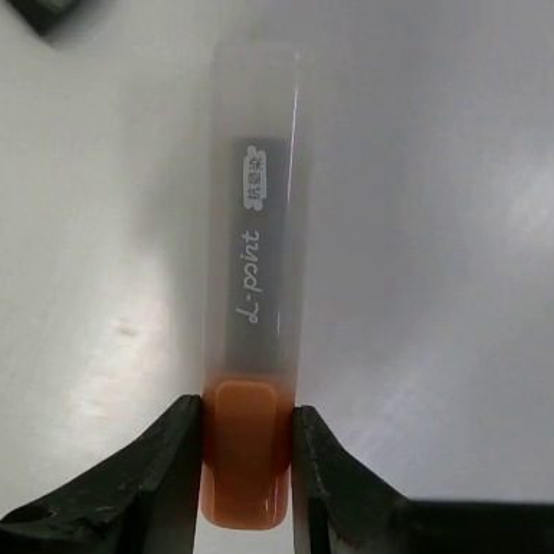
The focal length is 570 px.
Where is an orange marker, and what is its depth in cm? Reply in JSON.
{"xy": [258, 205], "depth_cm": 12.8}
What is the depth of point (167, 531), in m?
0.097
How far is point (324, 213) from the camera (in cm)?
16.8
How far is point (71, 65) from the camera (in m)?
0.154
